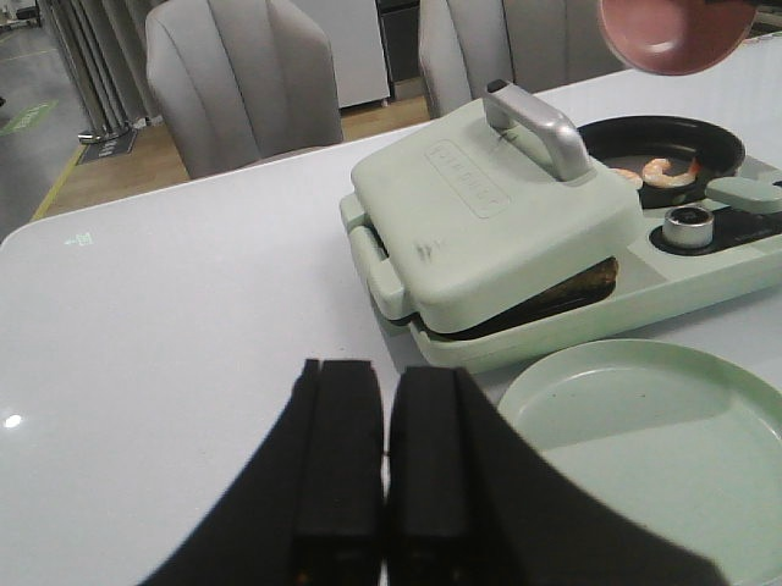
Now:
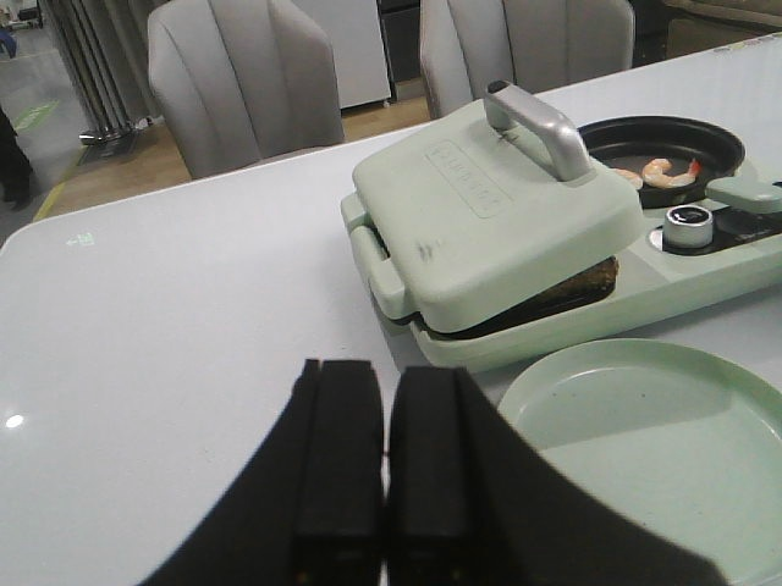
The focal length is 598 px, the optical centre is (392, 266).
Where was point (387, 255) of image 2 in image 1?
[386, 256]
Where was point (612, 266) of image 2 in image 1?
[612, 267]
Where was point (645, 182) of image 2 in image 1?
[645, 182]
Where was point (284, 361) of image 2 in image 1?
[283, 361]
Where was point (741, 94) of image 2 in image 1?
[740, 94]
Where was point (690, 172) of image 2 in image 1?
[690, 172]
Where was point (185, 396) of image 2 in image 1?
[183, 396]
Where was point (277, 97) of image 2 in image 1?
[276, 96]
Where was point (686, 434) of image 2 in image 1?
[686, 434]
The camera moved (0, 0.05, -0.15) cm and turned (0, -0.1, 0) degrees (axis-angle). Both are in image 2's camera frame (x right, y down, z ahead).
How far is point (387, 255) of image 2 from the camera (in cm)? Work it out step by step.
Match in image 1: (386, 256)
Lens distortion: small
Corrected for the turn = (386, 256) rotated by (0, 0.1, 0) degrees = (387, 256)
Parallax in y = 256 - 255 = 1 px, too small to triangulate
Estimated depth ~ 48.2 cm
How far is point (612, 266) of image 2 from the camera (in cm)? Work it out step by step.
Match in image 1: (612, 267)
Lens distortion: small
Corrected for the turn = (612, 267) rotated by (0, 0.1, 0) degrees = (613, 267)
Parallax in x = 613 - 612 = 1 px, too small to triangulate
Estimated depth ~ 42.0 cm
